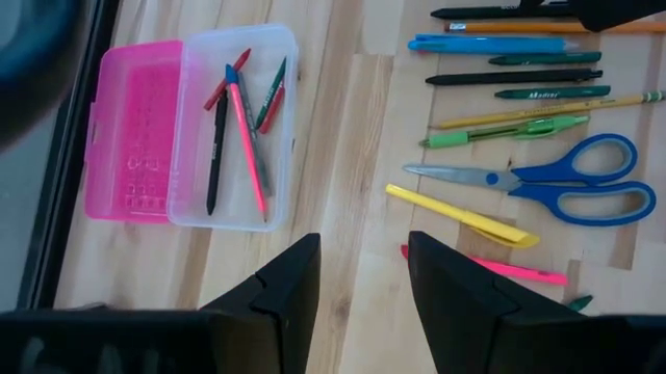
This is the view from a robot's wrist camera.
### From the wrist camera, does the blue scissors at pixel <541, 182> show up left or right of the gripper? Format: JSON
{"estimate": "right"}

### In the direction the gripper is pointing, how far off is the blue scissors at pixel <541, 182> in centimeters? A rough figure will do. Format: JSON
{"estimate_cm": 18}

